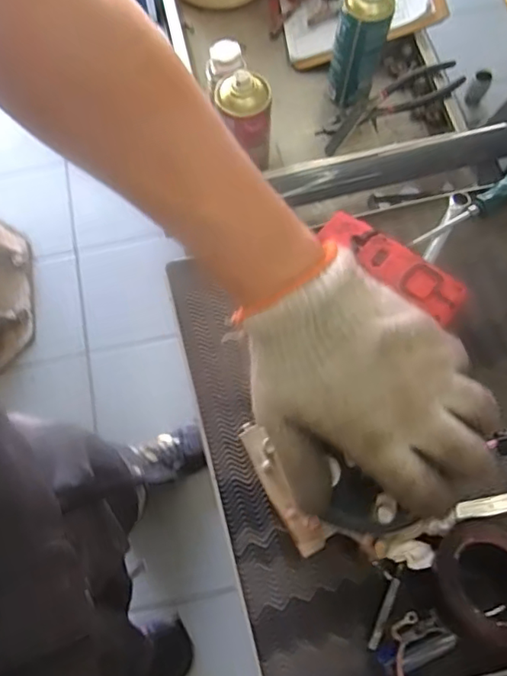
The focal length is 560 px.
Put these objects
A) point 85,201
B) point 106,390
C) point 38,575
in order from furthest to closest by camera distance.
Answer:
point 85,201 > point 106,390 > point 38,575

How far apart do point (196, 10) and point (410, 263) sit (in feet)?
1.866

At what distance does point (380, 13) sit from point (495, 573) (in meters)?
0.608

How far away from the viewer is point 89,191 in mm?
1565

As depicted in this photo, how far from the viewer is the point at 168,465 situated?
4.320 ft

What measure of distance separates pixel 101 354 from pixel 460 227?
1.047 m

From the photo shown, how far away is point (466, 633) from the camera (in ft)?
1.590

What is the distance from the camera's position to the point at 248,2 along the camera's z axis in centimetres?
84.2

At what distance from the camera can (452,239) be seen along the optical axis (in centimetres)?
63.3

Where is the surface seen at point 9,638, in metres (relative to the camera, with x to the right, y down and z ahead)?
(-0.109, 0.133, 0.258)

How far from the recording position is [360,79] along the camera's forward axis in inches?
28.83

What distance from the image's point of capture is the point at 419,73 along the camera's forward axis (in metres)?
0.748

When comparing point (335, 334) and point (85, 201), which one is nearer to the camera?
point (335, 334)

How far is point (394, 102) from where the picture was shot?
0.740 metres

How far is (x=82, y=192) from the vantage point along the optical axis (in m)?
1.564

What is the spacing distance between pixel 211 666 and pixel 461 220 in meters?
1.128

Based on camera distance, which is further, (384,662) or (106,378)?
(106,378)

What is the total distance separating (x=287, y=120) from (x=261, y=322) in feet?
1.803

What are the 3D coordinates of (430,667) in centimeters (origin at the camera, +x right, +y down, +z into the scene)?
(14.7, 27.4, 50.5)

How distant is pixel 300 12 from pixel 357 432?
73.8 centimetres

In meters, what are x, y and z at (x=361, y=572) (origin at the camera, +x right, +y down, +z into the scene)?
(0.096, 0.209, 0.532)

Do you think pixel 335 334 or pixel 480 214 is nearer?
pixel 335 334

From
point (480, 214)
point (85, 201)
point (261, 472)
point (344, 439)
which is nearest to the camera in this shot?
point (344, 439)
